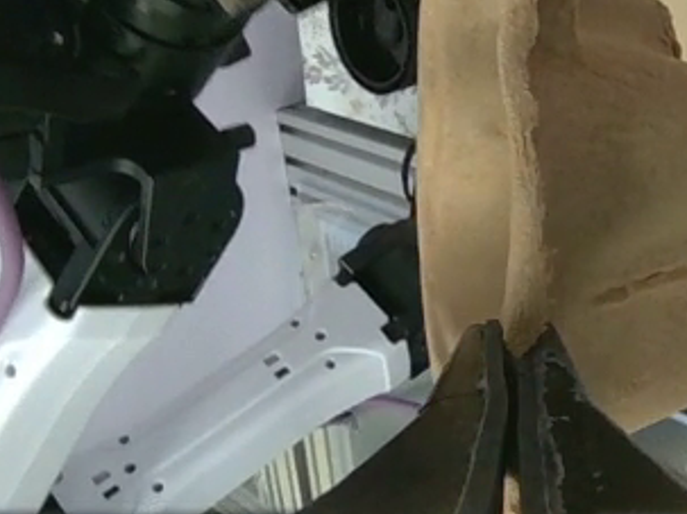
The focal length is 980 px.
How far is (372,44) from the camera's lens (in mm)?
684

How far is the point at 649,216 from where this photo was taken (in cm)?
14.9

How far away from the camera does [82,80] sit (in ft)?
1.076

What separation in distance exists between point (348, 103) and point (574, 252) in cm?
67.2

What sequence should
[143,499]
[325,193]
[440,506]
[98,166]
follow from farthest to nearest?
[325,193] > [143,499] > [98,166] > [440,506]

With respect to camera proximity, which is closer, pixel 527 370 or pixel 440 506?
pixel 440 506

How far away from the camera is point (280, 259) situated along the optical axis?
0.941 m

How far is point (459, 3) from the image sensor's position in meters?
0.135

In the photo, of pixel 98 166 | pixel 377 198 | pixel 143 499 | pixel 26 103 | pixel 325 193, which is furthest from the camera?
pixel 325 193

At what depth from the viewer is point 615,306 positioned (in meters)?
0.153

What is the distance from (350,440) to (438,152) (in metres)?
0.862

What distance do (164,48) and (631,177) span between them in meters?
0.210

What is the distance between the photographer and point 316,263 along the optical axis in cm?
92.5

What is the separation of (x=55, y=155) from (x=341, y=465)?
718 mm

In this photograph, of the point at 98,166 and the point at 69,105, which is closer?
the point at 69,105

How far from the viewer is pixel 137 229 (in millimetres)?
372

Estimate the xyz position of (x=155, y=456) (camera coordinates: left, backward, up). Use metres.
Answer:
(0.095, -0.543, -0.104)

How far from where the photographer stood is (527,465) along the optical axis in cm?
9.4

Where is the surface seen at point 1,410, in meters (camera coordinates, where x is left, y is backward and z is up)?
(0.129, -0.410, -0.059)

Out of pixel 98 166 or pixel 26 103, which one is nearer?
pixel 26 103

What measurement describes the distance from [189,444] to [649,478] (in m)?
0.481

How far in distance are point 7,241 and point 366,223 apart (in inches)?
19.30

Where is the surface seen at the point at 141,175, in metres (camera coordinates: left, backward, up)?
(0.067, -0.352, 0.028)
